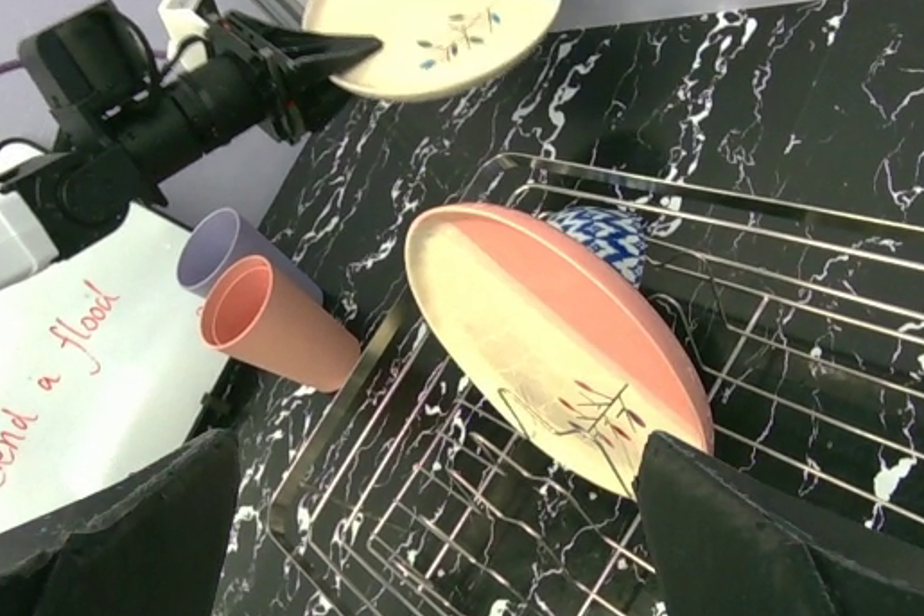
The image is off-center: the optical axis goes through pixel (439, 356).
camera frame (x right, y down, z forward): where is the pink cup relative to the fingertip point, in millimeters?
(-140, -50, 402)

